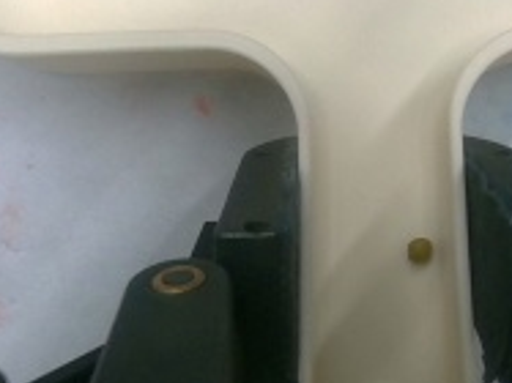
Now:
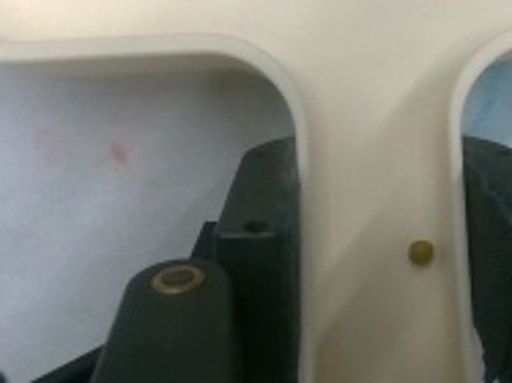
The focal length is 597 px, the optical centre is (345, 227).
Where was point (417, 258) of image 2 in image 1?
moved
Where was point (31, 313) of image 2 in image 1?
[108, 264]
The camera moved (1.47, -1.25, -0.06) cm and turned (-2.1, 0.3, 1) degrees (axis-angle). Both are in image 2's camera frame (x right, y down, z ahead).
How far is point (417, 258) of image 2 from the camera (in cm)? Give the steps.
In image 1: it moved, so can't triangulate
Depth ≈ 9.9 cm
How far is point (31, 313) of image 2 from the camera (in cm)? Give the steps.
In image 1: (108, 264)
Lens distortion: small
Without the rotation = (108, 264) rotated by (2.1, -0.3, -1) degrees = (105, 246)
Disparity in x = 105 - 31 = 74 px
Pixels from centre = 105 - 345 = -240 px
Depth = (focal length × move right - pixels from centre × move ahead) / disparity = (597 × 1.47 - (-240) × (-0.06)) / 74 = (877.59 - 14.4) / 74 = 863.19 / 74 = 11.7 cm
